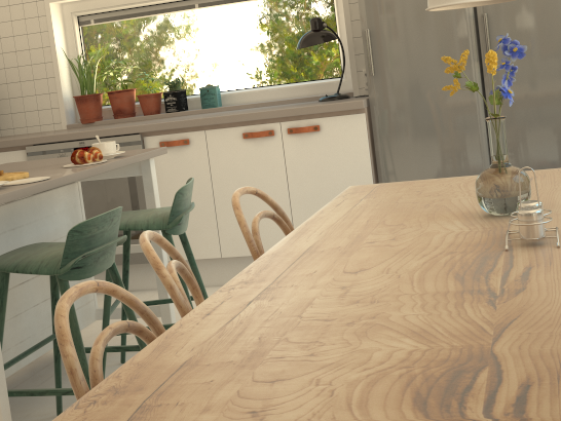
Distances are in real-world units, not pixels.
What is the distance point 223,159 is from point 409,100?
103 cm

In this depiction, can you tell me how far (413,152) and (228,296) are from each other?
3.17 meters

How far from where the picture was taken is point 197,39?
5527 millimetres

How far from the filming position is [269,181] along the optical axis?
479 cm

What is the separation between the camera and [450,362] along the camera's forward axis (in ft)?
3.59

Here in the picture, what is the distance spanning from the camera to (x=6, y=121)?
5777 mm

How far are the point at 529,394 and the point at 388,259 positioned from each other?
726mm

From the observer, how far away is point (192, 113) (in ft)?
17.8

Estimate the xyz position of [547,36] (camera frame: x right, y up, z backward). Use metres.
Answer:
(1.28, 0.83, -4.32)

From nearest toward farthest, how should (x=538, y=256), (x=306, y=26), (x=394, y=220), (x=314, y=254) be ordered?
(x=538, y=256) < (x=314, y=254) < (x=394, y=220) < (x=306, y=26)

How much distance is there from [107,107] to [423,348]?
483cm

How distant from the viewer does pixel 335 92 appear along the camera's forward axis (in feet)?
17.5

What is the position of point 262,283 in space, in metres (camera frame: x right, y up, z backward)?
(-0.03, -0.13, -1.62)

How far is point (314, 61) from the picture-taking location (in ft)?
17.6

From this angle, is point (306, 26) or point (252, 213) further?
point (306, 26)

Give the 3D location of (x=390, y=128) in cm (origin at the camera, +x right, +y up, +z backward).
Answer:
(56, 41, -461)

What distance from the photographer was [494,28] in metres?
4.39

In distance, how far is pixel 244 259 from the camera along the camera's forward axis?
196 inches

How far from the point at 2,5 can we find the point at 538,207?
4746mm

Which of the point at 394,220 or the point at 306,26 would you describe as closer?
the point at 394,220

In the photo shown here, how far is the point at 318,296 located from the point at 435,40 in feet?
10.6

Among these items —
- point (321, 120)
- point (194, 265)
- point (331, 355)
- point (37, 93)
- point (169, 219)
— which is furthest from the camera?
point (37, 93)

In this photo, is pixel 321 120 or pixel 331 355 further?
pixel 321 120
